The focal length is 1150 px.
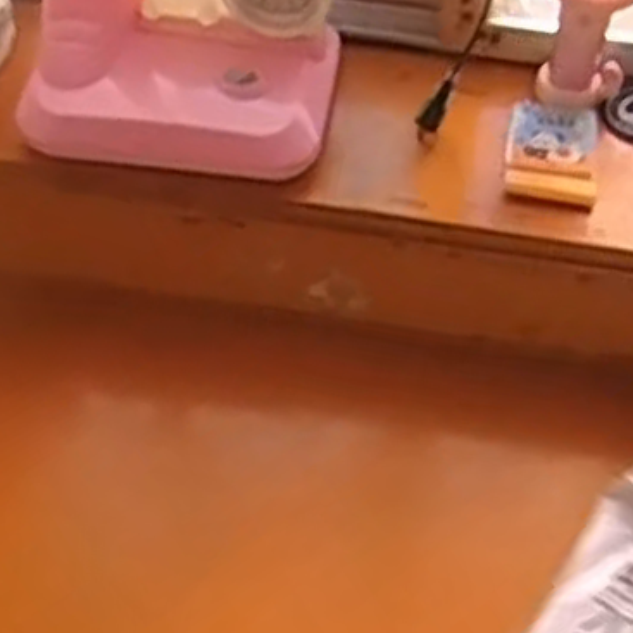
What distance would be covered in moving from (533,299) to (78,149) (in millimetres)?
329

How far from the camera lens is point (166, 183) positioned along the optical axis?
0.81 metres

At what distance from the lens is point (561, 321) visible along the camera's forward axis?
82.8 cm

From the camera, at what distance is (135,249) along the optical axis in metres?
0.86

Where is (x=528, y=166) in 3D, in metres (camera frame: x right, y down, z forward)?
(0.149, -0.104, 0.807)

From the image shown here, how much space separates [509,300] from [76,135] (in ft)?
1.04

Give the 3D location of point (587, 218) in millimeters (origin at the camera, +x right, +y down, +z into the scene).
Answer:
(186, -67, 785)

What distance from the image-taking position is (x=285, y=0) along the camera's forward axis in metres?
0.81

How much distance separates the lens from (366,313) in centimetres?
85.7

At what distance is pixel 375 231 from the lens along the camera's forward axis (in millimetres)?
794

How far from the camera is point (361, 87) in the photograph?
0.88 metres

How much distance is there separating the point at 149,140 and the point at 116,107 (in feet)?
0.44

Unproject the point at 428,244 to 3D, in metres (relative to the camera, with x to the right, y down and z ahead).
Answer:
(0.077, -0.049, 0.792)

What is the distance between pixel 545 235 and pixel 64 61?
35.3cm

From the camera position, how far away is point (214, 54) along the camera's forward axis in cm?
84.4

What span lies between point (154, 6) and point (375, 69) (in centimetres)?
16.8

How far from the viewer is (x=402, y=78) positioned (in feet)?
2.86

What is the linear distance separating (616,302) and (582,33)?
7.37 inches
